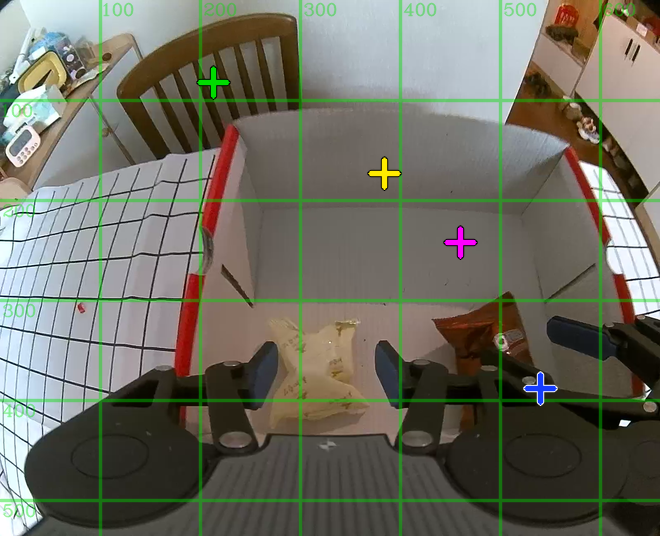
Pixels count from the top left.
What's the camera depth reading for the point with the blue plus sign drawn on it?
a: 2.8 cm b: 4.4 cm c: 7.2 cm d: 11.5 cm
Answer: c: 7.2 cm
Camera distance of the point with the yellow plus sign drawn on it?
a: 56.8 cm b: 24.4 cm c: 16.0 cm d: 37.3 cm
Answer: b: 24.4 cm
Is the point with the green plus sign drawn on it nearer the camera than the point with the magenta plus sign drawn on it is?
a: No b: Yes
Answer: a: No
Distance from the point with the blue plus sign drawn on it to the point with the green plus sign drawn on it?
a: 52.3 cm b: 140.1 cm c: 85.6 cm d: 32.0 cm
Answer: c: 85.6 cm
